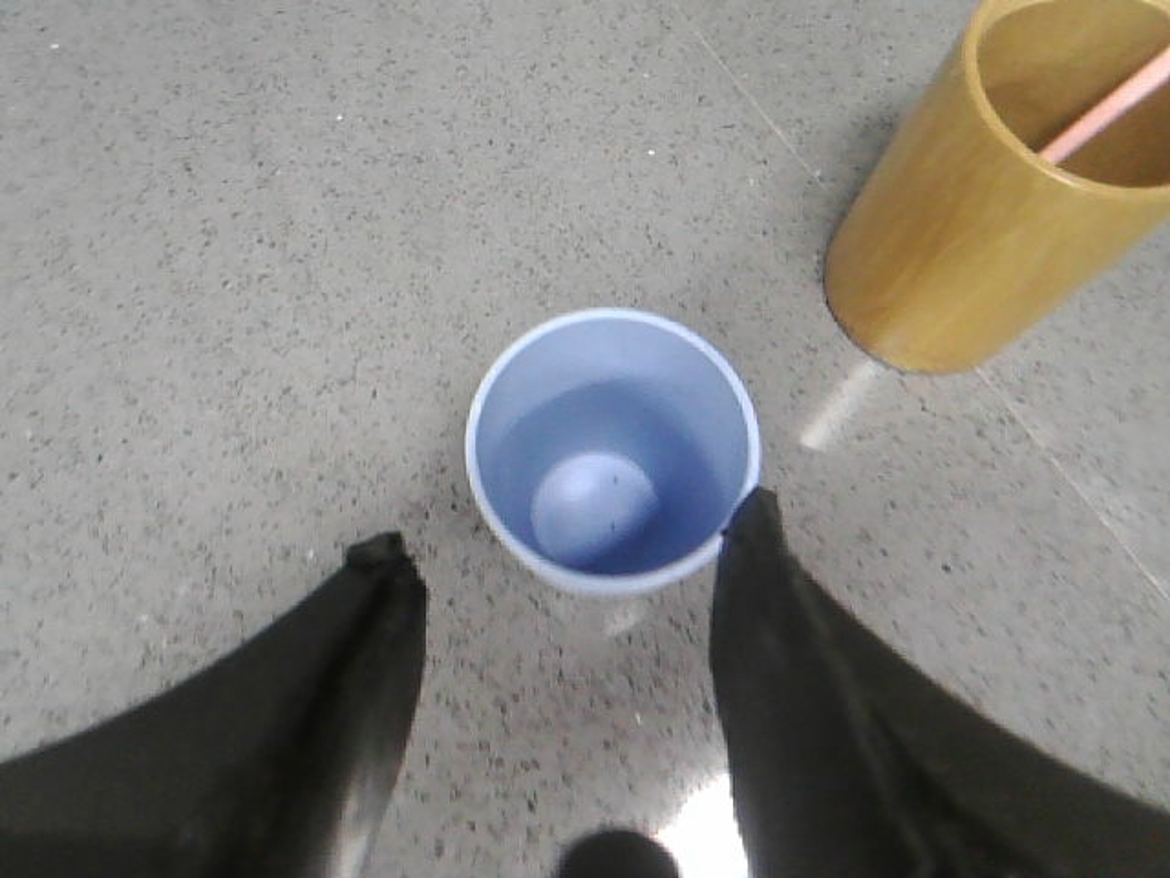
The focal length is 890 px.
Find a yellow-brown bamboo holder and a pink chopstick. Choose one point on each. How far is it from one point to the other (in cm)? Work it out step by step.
Yellow-brown bamboo holder: pixel (969, 236), depth ≈ 27.2 cm
Pink chopstick: pixel (1066, 147), depth ≈ 28.8 cm
Difference in the image plane ≈ 4.9 cm
Depth difference = 28.8 - 27.2 = 1.6 cm
Straight-line distance = √(difference in the image plane² + depth difference²) = √(4.9² + 1.6²) = 5.2 cm
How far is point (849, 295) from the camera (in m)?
0.35
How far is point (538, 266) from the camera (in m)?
0.37
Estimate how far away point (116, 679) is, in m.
0.32
